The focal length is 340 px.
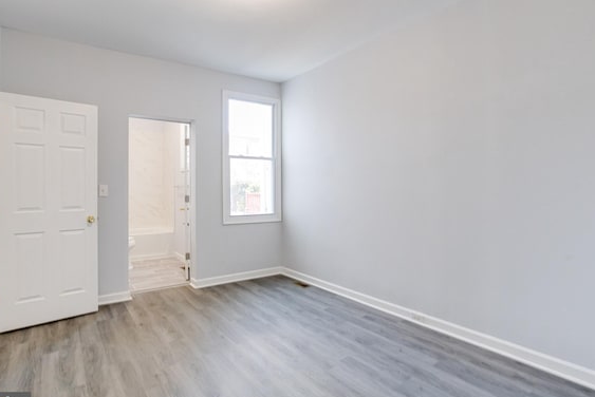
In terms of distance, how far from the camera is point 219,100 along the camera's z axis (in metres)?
4.46

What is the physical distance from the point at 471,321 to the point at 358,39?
9.35 ft

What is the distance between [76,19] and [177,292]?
2.99 metres

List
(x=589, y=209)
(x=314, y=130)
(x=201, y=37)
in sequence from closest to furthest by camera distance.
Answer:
(x=589, y=209), (x=201, y=37), (x=314, y=130)

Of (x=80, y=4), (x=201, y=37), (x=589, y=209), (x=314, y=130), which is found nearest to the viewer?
(x=589, y=209)

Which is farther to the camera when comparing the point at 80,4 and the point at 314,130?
the point at 314,130

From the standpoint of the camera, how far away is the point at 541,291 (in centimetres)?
241

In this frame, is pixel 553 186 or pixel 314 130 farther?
pixel 314 130

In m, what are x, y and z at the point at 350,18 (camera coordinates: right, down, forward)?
(0.48, -1.63, 3.08)

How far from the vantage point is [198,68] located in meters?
4.28

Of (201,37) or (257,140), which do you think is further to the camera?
(257,140)

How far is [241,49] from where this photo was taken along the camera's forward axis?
12.2ft

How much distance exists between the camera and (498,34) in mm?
2574

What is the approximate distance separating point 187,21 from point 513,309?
3591 millimetres

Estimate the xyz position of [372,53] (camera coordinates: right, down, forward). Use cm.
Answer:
(78, -152, 357)

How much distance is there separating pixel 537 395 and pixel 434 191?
5.16 ft

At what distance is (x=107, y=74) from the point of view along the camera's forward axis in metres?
3.71

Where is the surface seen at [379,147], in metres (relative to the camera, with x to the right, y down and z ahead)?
(0.84, -0.53, 3.52)

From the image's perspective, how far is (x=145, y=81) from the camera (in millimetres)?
3935

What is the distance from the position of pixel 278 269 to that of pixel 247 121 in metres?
2.15

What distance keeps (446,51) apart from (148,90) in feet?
10.4

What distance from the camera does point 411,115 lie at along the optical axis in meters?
3.20

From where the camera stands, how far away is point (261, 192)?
4931mm
